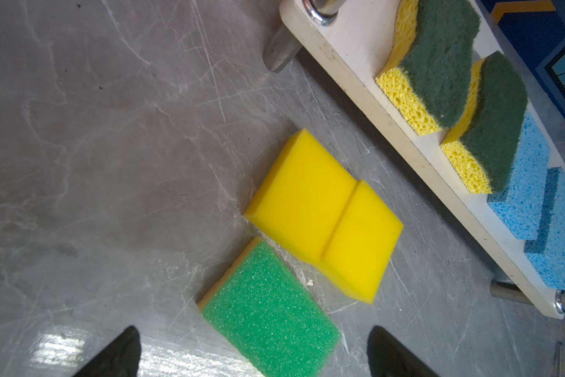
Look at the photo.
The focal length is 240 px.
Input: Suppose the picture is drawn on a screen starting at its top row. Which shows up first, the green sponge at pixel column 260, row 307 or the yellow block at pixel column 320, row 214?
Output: the yellow block
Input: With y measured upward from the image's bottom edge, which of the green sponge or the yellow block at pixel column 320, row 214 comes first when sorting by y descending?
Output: the yellow block
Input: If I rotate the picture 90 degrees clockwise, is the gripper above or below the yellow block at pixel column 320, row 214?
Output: above
